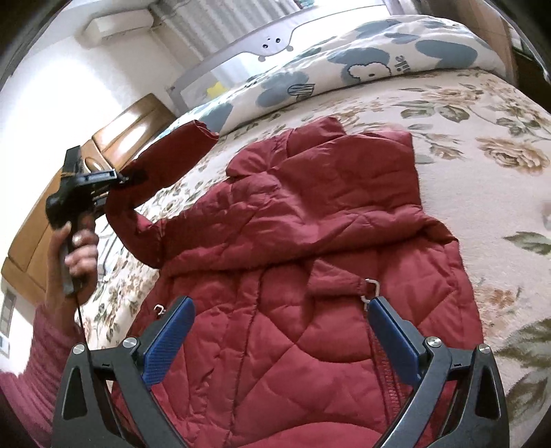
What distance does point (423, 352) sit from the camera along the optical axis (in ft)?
0.187

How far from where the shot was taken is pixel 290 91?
0.625 m

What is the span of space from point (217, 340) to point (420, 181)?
0.326m

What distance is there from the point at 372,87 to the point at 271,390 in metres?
0.757

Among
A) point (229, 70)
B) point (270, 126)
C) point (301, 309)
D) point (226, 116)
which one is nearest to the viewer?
point (301, 309)

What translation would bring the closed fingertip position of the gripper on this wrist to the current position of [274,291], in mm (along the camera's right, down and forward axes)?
(-6, 19, 80)

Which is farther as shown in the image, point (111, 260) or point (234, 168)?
point (111, 260)

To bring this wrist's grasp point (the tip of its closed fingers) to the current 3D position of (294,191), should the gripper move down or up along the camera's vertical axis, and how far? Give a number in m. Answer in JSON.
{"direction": "up", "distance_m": 0.092}

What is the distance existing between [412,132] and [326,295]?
13.56 inches

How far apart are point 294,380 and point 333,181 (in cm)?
21.1

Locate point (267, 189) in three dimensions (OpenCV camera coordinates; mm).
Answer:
(-15, -62, 273)

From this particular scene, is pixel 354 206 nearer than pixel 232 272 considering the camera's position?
Yes

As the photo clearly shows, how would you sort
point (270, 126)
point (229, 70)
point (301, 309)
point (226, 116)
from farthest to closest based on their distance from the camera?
point (229, 70) → point (226, 116) → point (270, 126) → point (301, 309)

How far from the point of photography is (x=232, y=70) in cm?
111.3

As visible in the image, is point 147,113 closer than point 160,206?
No

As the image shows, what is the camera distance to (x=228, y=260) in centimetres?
25.5

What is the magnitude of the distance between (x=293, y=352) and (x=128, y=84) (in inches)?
76.77

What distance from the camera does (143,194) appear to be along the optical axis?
0.974 ft

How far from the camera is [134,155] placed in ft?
3.558

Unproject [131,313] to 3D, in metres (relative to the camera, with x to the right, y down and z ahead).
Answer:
(-0.340, 0.178, 0.378)

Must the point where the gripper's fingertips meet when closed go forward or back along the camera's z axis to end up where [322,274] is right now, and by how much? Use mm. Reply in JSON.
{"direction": "forward", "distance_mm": 58}

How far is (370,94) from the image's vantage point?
465 mm

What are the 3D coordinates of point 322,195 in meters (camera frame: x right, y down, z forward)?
(0.051, -0.047, 0.240)

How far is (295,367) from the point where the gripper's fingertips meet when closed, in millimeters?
72

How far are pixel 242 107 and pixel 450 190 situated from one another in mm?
767

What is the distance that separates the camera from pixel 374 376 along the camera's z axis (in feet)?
0.402

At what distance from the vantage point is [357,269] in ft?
0.605
